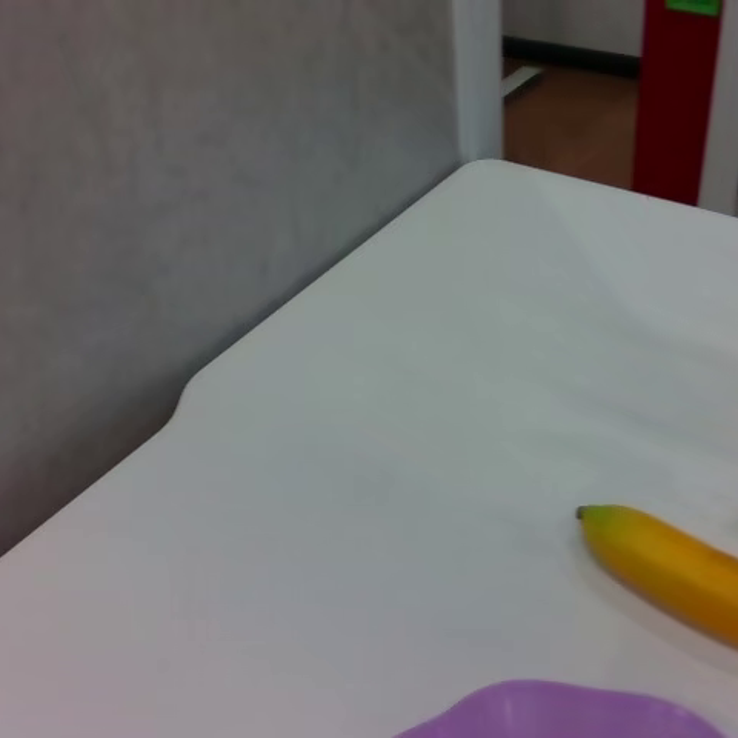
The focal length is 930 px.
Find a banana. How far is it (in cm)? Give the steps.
Pixel: (723, 591)
Edge pixels: (696, 628), (724, 552)
Span in the image = sqrt((724 - 696)^2 + (628 - 552)^2) = 81 px
True span ≈ 4.3 cm
Distance from the camera = focal length * true span / span in the image = 930 * 4.3 / 81 = 49.4 cm
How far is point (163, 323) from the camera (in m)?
0.704
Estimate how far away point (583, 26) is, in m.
2.552
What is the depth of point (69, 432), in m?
0.674
